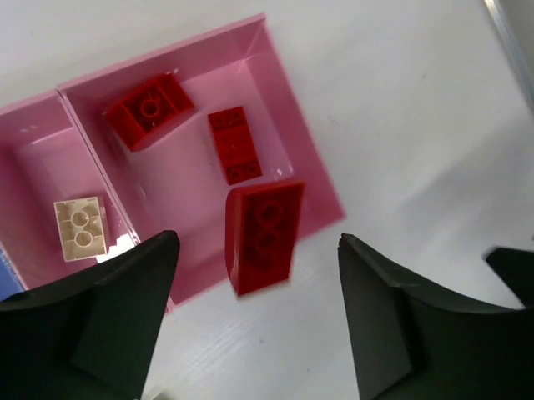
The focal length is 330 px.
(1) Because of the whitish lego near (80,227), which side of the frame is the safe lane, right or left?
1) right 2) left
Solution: 1
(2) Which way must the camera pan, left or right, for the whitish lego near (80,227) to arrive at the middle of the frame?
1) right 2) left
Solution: 2
